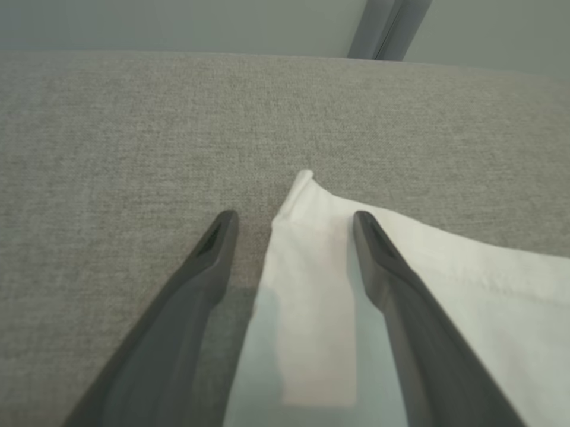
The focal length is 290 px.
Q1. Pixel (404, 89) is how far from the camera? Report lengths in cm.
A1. 13.9

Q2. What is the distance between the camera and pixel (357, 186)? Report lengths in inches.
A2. 4.3

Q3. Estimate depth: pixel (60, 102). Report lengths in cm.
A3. 11.2

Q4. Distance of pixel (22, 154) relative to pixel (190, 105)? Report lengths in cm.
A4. 6.2

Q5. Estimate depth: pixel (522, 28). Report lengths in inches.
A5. 16.3

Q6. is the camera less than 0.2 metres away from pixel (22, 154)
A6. yes

